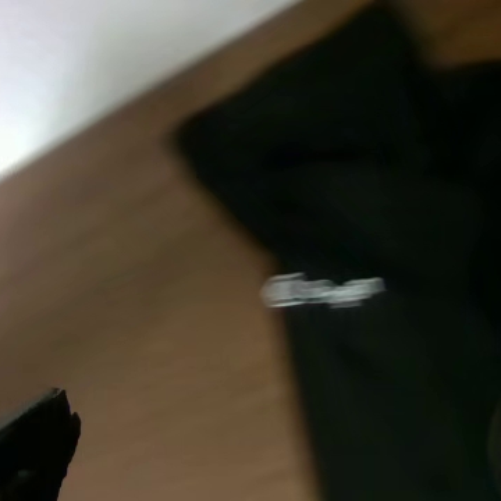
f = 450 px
- In this gripper-camera shot, is the small white logo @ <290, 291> positioned within 30 centimetres of the fingertips, measured point to point? Format: JSON
- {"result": true}
- To reach the small white logo, does the black garment @ <466, 183> need to go left or right, judging by the image? Format: JSON
- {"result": "left"}
- quick one: in the image, would the small white logo go down or up to get to the black garment @ <466, 183>? Format: JSON
- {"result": "up"}
